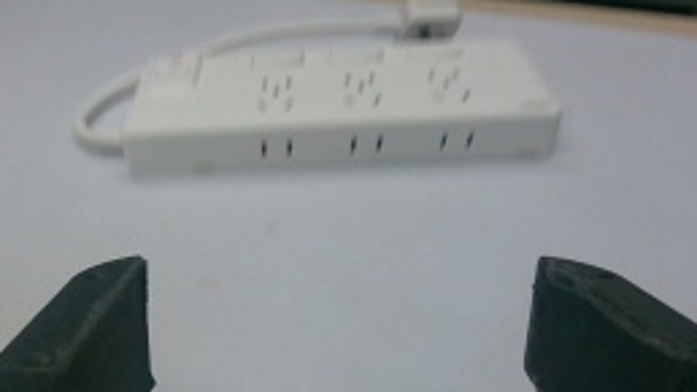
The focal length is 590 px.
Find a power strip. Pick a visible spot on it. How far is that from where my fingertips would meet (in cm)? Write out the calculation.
Where the fingertips would meet: pixel (331, 293), depth ≈ 11.2 cm
Power strip: pixel (414, 101), depth ≈ 29.1 cm
Forward = object depth − fingertip depth = 29.1 − 11.2 = 17.9 cm
Right of the fingertips ≈ 5.5 cm
Down from the fingertips ≈ -8.4 cm
Straight-line distance = √(forward² + right² + down²) = √(17.9² + 5.5² + (-8.4)²) = 20.5 cm
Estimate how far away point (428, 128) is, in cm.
28.2
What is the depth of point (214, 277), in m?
0.244
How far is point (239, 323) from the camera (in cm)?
22.4
